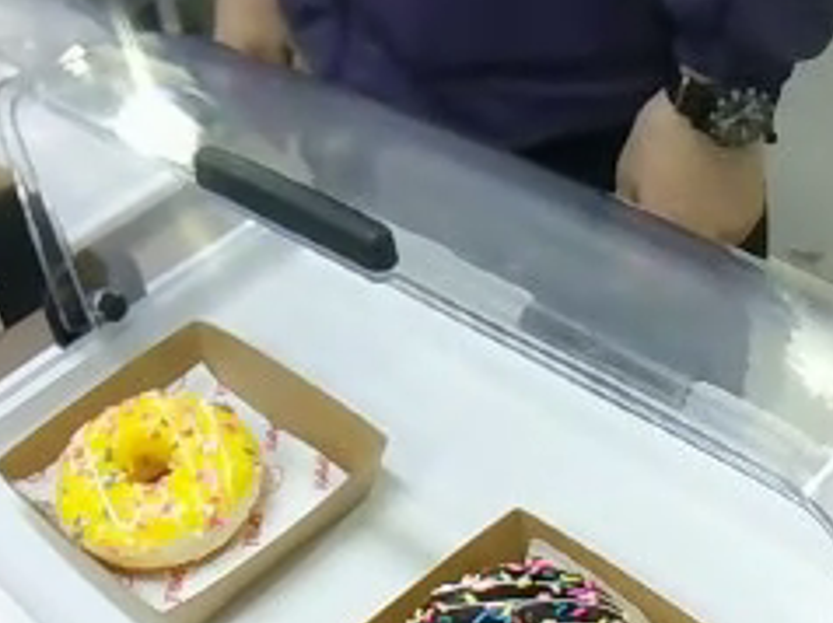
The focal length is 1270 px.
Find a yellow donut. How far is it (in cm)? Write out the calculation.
Position in the image: (159, 477)
Edges: (57, 481), (260, 481)
Apparent size = 260 - 57 = 203 px
True size ≈ 9.2 cm
Depth = focal length · true size / apparent size = 1270 · 9.2 / 203 = 57.6 cm
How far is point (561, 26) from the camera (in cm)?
71.8
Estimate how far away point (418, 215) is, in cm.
39.8
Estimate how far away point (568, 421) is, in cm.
58.2
